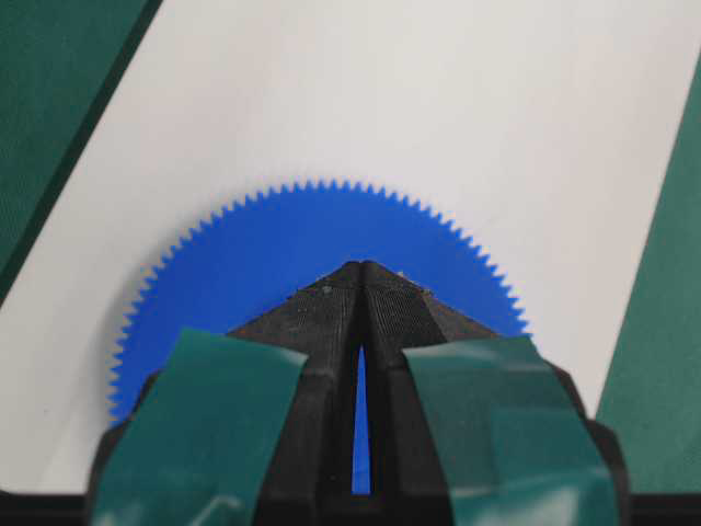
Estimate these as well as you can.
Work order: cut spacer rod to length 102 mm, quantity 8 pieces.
distance from camera to the large gear at [307, 236]? Answer: about 26.0 centimetres
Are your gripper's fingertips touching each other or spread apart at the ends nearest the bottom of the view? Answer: Spread apart
How far apart, point to point, are the large gear at [307, 236] and the point at [290, 60]? Answer: about 7.6 centimetres
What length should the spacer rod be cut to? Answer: 102 mm
Compute the depth of the point at [497, 248] in camera coordinates. Answer: about 27.2 centimetres
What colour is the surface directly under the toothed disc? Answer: White
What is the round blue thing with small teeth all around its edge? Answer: It is a gear.
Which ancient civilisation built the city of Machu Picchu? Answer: The Inca civilisation built Machu Picchu.
